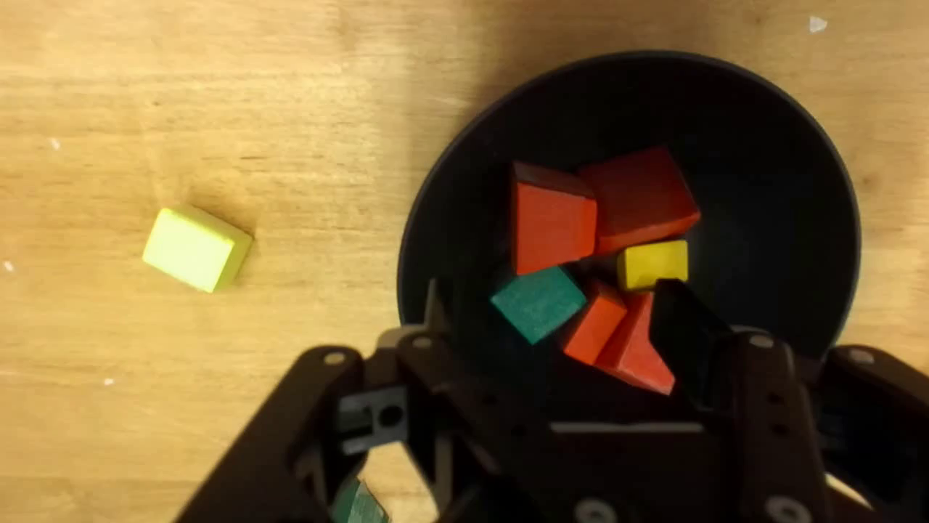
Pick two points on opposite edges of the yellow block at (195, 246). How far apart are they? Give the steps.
Actual size ≈ 3.3 cm
Edge pixels: (179, 280), (212, 214)
Apparent size = √((212 − 179)² + (280 − 214)²) = 74 px
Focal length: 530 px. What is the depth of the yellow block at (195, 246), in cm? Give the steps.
Depth = focal length × actual size / apparent size = 530 × 3.3 / 74 = 23.6 cm
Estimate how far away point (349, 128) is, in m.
0.247
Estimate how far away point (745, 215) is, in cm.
23.5
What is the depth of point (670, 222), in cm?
21.4
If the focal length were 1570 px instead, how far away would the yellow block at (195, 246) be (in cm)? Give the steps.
Depth = focal length × actual size / apparent size = 1570 × 3.3 / 74 = 70.0 cm
